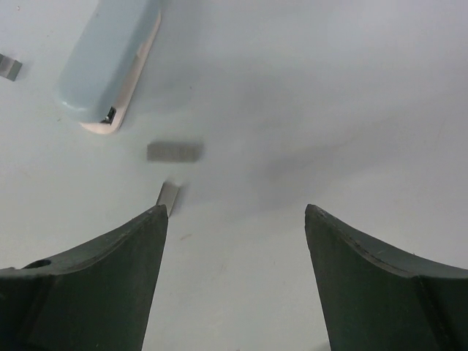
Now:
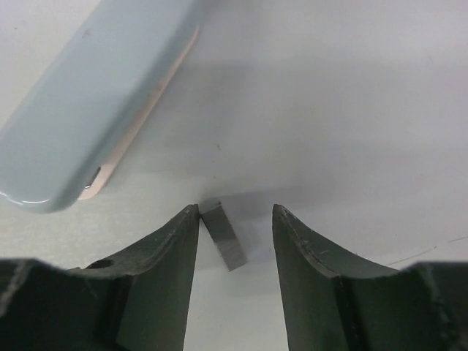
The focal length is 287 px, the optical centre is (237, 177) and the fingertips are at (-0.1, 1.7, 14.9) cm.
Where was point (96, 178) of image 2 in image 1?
[114, 117]
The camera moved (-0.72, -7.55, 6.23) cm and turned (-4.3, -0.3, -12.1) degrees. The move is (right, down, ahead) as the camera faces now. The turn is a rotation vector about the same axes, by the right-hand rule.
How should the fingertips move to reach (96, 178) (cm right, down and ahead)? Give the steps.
Same point in image 1: (114, 117)
Lens distortion: small
With the camera's turn undone = (114, 117) rotated by (4.3, 0.3, 12.1) degrees = (131, 69)
Parallax in y = 69 - 178 = -109 px
Pixels from centre = 69 - 177 = -108 px
Depth = (focal length * move down - pixels from centre * move ahead) / parallax = (287 * (-7.55) - (-108) * 6.23) / (-109) = (-2166.85 - (-672.84)) / (-109) = -1494.01 / (-109) = 13.7 cm
Right of the camera = (x - centre x) * depth / focal length = (96 - 237) * 13.7 / 287 = -6.7 cm
Down from the camera = (y - centre y) * depth / focal length = (178 - 177) * 13.7 / 287 = 0.0 cm
From the fingertips = (right, down, depth) - fingertips = (-6.7, 0.0, 13.7) - (-0.1, 1.7, 14.9) = (-6.6, -1.7, -1.2) cm
Between the fingers? no
